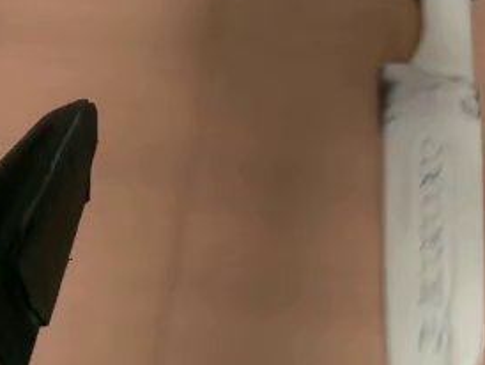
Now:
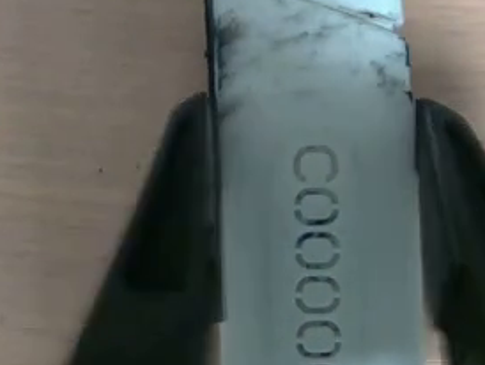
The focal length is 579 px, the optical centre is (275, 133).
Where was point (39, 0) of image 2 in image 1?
[295, 61]
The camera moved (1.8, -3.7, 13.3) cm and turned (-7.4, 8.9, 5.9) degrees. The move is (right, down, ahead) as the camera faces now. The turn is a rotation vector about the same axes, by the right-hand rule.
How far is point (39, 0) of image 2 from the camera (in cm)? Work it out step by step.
In image 1: (295, 61)
Lens distortion: small
Corrected for the turn = (295, 61) rotated by (7.4, -8.9, -5.9) degrees = (192, -15)
Shift in x = 192 - 39 = 153 px
Pixels from centre = 192 - 275 = -83 px
Depth = (focal length * move right - pixels from centre * move ahead) / shift = (579 * 1.8 - (-83) * 13.3) / 153 = (1042.2 - (-1103.9)) / 153 = 2146.1 / 153 = 14.0 cm
